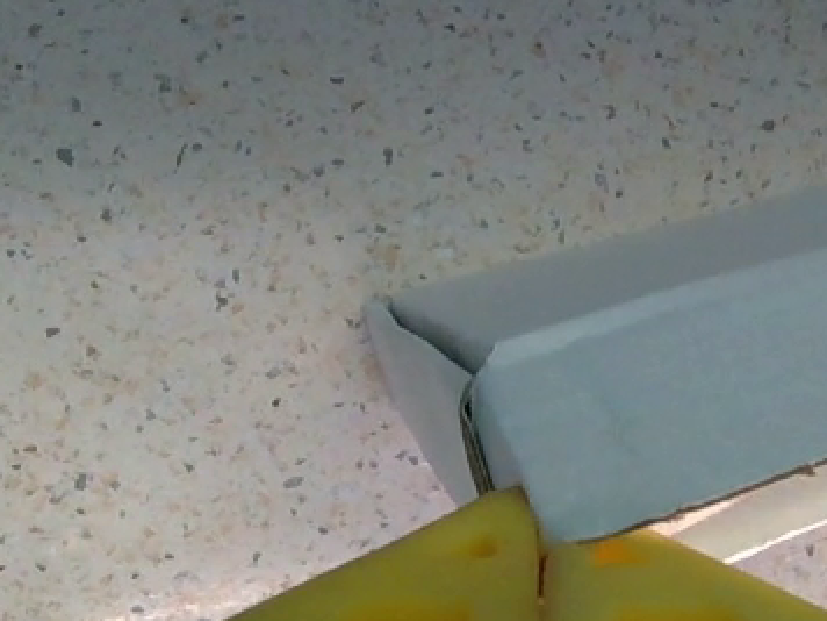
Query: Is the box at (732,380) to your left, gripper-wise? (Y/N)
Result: N
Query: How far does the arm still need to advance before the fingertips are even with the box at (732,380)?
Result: 0.5 in
